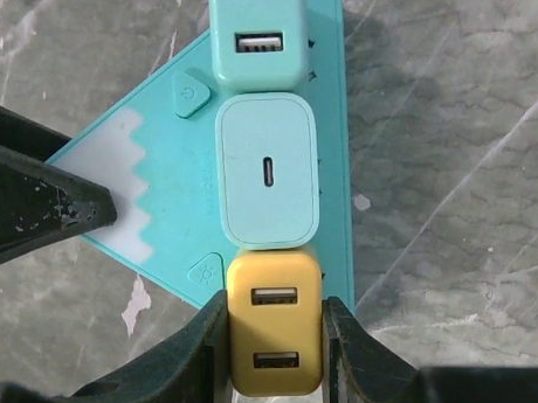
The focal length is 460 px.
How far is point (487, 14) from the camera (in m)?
0.166
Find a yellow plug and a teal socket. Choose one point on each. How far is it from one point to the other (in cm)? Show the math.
Yellow plug: pixel (273, 285), depth: about 12.7 cm
Teal socket: pixel (267, 157), depth: about 12.4 cm
Gap across the image: about 3.5 cm
Depth gap = 12.7 - 12.4 = 0.3 cm
Total distance = sqrt(gap across the image^2 + depth gap^2) = sqrt(3.5^2 + 0.3^2) = 3.5 cm
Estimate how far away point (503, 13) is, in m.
0.163
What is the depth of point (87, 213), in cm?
15.5
